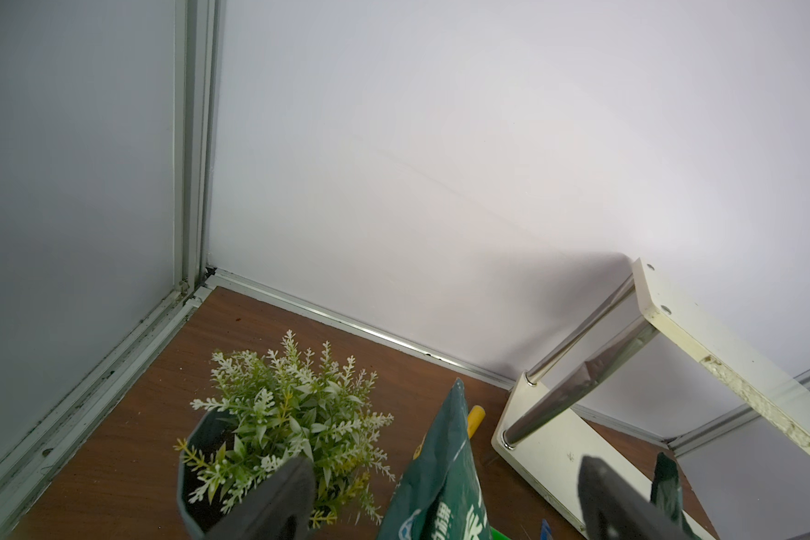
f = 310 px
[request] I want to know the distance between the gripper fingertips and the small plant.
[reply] 19 centimeters
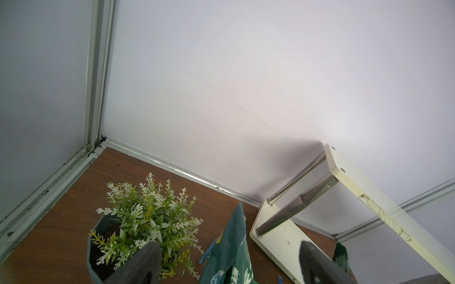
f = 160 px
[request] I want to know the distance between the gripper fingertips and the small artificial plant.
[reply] 18 centimeters
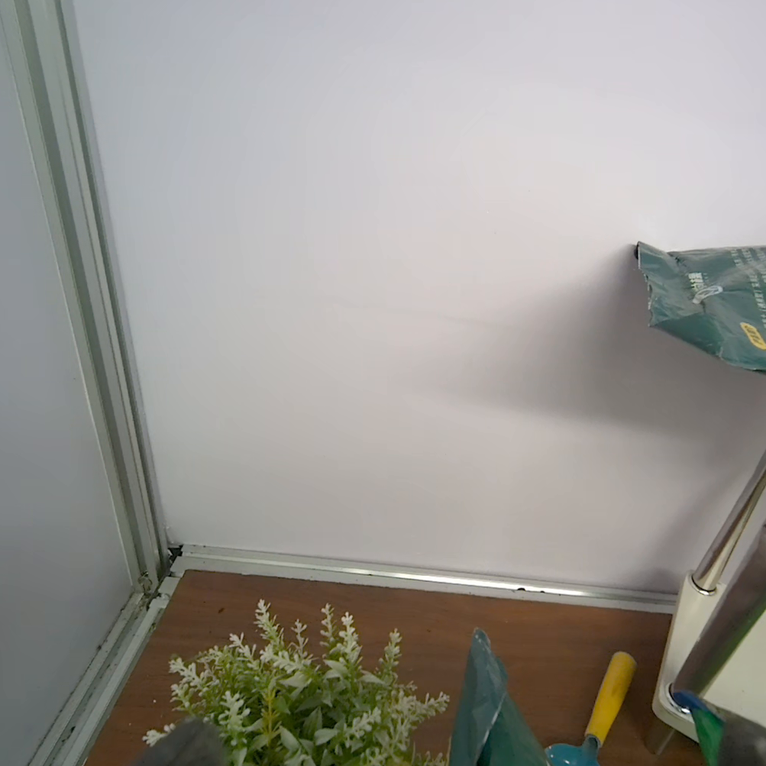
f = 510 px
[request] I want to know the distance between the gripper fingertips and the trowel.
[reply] 40 centimeters
